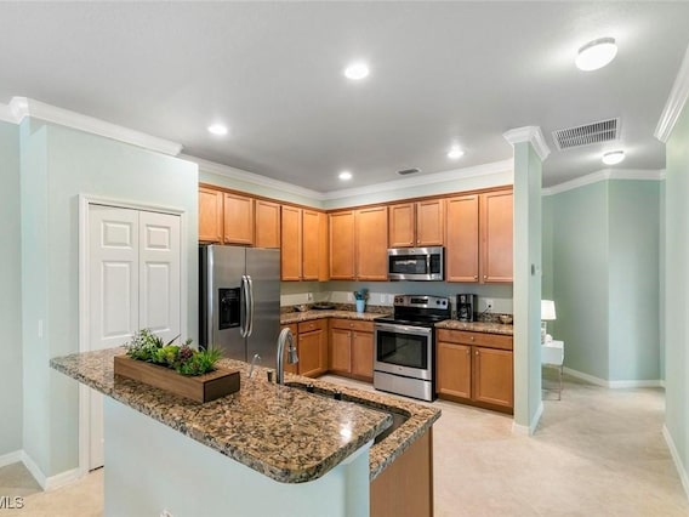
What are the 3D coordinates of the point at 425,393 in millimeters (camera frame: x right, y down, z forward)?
(916, 1557, 4218)

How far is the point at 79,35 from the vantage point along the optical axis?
1859mm

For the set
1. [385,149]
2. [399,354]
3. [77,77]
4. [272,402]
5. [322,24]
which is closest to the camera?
[272,402]

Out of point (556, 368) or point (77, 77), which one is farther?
point (556, 368)

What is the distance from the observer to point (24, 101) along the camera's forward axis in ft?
8.18

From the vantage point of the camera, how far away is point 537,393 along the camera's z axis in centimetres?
376

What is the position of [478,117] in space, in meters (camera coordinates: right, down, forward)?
(1.07, -1.14, 2.98)

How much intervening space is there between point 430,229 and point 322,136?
200cm

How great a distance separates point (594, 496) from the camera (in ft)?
8.27

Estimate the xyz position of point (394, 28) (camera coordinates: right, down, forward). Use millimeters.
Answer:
(252, -1176, 1868)

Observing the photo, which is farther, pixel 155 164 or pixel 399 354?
pixel 399 354

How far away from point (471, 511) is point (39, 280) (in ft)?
10.9

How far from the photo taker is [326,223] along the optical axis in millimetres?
5676

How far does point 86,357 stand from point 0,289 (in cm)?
146

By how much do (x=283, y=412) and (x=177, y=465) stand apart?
69 centimetres

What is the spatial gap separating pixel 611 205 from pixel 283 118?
4378 millimetres

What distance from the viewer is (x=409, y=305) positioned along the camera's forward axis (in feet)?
16.2

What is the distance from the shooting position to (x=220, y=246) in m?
3.46

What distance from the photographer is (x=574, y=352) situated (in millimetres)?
5295

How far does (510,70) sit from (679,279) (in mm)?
1993

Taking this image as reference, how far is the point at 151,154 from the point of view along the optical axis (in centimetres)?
300

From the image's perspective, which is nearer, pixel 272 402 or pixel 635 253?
pixel 272 402

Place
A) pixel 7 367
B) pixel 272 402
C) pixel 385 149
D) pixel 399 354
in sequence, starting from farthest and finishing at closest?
pixel 399 354
pixel 385 149
pixel 7 367
pixel 272 402
